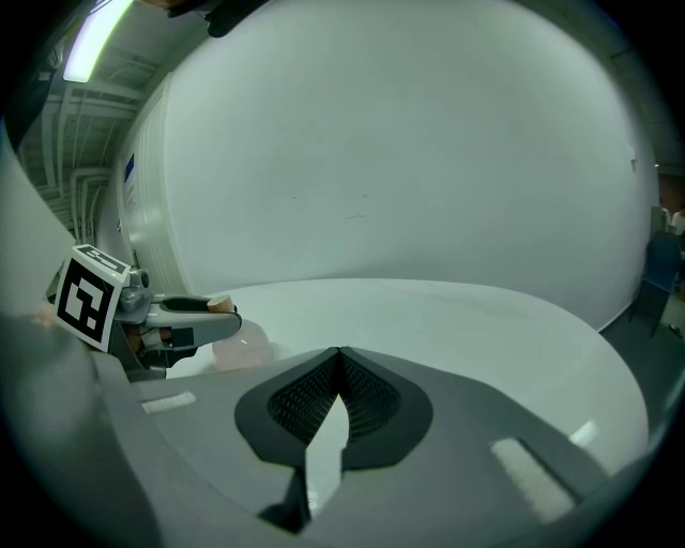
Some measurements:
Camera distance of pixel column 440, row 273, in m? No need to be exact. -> 0.41
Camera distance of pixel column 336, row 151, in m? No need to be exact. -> 0.36
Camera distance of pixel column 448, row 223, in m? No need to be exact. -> 0.36
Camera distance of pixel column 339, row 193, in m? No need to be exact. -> 0.39
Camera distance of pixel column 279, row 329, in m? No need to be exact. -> 0.29
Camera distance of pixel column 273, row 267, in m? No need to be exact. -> 0.49
